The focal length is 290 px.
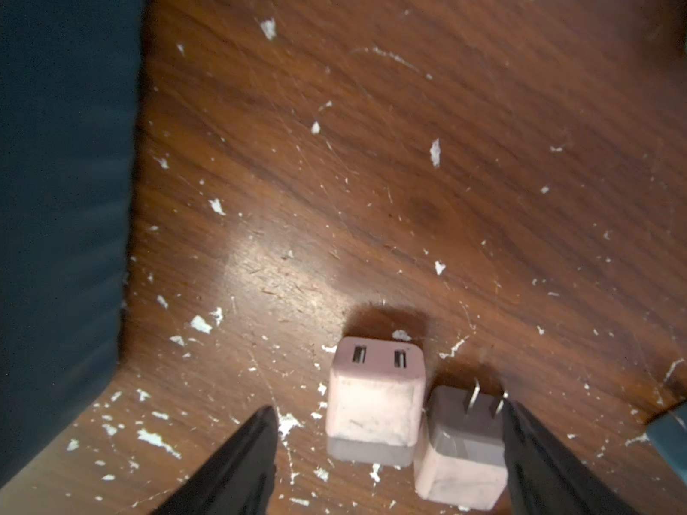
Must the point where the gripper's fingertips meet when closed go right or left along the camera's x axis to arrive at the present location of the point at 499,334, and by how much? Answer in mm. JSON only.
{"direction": "right", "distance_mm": 61}

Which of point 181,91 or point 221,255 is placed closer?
point 181,91

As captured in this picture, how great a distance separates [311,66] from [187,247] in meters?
0.09

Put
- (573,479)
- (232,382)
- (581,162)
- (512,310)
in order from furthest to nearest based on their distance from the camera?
(232,382), (512,310), (581,162), (573,479)

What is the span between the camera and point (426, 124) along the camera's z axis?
4.29 inches

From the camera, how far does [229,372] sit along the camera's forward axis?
0.16 metres

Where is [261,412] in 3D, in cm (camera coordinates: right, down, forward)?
(-2.5, 4.5, 9.3)

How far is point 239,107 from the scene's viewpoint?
0.12 meters

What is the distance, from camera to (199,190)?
0.13m

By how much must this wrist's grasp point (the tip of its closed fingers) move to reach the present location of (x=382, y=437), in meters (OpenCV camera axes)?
(0.003, 0.022, 0.032)

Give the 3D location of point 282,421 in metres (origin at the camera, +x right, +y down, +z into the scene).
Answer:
(-0.033, 0.085, 0.164)

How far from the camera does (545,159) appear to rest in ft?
0.35

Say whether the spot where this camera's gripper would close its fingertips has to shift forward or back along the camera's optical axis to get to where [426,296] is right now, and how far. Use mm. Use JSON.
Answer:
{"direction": "forward", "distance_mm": 38}

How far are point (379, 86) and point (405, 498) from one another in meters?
0.21

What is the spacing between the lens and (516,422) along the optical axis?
0.08m

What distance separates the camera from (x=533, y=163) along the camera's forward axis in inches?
4.23

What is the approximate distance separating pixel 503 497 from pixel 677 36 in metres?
0.22

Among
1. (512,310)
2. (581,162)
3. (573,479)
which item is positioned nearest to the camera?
(573,479)

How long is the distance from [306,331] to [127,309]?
0.09 m

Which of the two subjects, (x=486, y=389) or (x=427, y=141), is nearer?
(x=427, y=141)

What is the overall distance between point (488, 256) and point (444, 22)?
0.09m

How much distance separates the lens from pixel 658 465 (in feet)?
0.47

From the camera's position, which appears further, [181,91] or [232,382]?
[232,382]

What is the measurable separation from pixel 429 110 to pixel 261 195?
0.246 feet

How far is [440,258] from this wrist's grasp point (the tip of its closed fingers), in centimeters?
6.6

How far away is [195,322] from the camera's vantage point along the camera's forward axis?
5.94 inches

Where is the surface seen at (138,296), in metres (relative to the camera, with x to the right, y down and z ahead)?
(-0.098, 0.018, 0.150)
